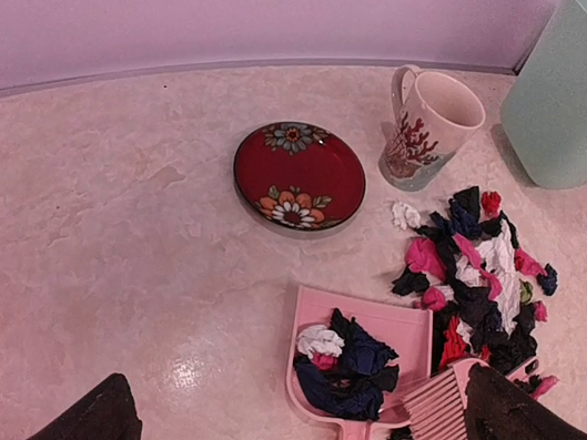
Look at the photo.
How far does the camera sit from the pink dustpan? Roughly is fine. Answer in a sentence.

That's 375 mm.

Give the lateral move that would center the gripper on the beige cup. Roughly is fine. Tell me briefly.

Best guess: 158 mm to the right.

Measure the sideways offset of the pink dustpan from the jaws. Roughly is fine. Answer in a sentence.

That's 110 mm to the right.

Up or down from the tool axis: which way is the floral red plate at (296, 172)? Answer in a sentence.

Move down.

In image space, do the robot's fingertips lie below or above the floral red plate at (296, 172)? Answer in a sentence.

In the image, the robot's fingertips are below the floral red plate at (296, 172).

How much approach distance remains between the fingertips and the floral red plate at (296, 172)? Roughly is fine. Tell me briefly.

About 381 mm along the axis.

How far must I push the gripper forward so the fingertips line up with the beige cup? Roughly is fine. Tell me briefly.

327 mm more.

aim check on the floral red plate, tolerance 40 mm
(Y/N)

N.

